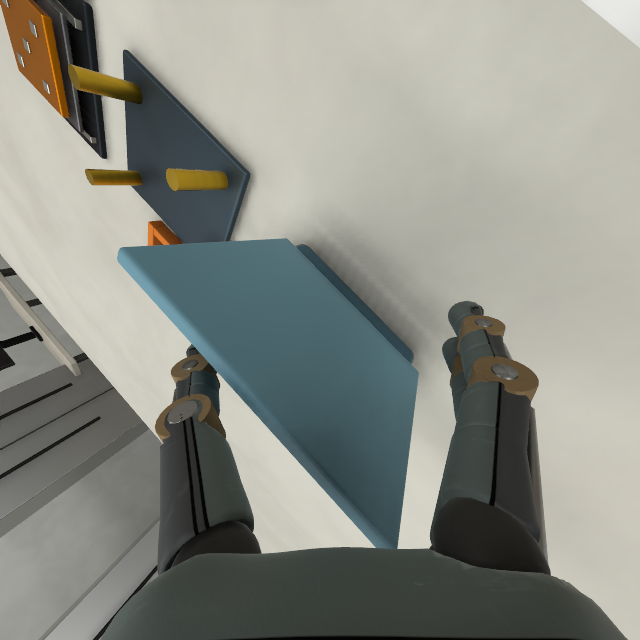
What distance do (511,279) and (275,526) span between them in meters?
0.876

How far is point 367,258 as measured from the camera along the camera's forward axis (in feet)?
0.642

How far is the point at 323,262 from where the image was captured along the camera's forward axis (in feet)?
0.697

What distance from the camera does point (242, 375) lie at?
0.283 ft

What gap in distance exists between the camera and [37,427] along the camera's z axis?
2.081m

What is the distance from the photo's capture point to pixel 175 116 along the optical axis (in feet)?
0.742

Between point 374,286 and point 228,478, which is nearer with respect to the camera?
point 228,478

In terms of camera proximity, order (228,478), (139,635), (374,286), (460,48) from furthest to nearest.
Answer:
(374,286) > (460,48) > (228,478) > (139,635)

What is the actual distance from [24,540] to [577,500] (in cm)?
499.7

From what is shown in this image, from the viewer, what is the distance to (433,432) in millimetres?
238

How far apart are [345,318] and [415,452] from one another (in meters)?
0.202

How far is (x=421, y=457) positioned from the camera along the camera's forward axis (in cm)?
26.2

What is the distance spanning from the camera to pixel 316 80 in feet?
0.526

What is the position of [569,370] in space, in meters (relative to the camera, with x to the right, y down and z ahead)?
(0.166, 0.034, 0.156)

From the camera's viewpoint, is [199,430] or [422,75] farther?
[422,75]

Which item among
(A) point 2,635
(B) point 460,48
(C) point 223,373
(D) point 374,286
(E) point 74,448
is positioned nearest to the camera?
(C) point 223,373

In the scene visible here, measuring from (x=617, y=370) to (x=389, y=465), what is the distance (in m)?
0.161

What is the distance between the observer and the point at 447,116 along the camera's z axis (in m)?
0.135

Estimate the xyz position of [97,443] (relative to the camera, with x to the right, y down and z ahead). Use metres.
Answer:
(-2.097, 1.164, 2.213)

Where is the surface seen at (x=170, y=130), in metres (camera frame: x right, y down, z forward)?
(-0.151, -0.191, 0.237)

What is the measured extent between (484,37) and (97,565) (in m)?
4.998

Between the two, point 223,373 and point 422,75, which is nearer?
point 223,373

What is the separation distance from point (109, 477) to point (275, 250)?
484.5 centimetres
